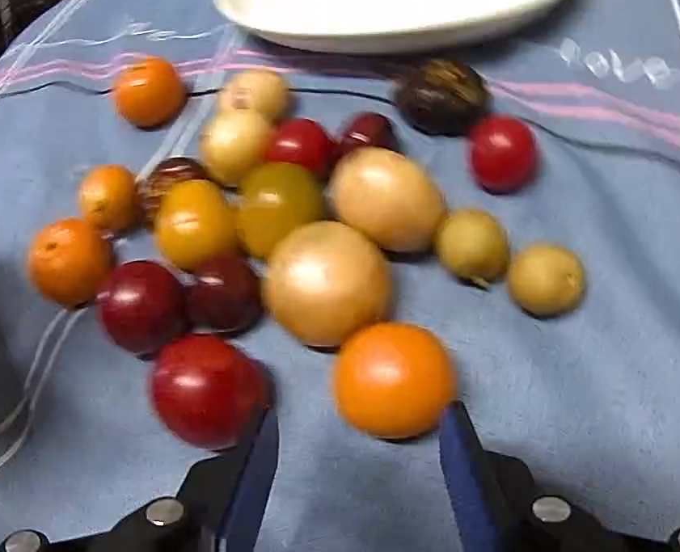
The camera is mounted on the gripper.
depth reading for the surface at (339, 233)	17.8 cm
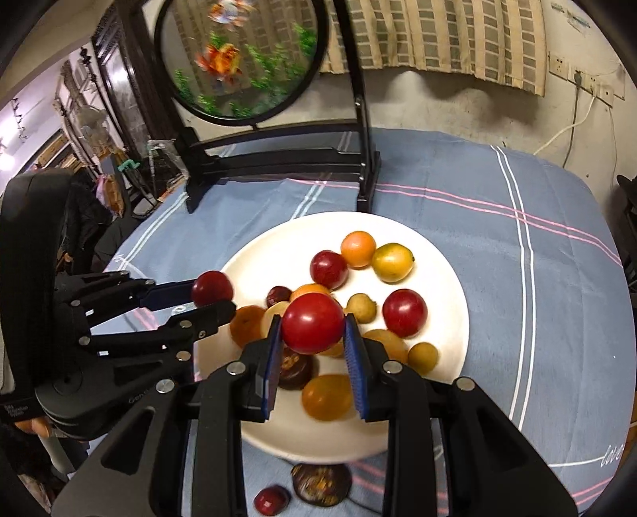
depth reading for the surface at (395, 78)	67.2 cm
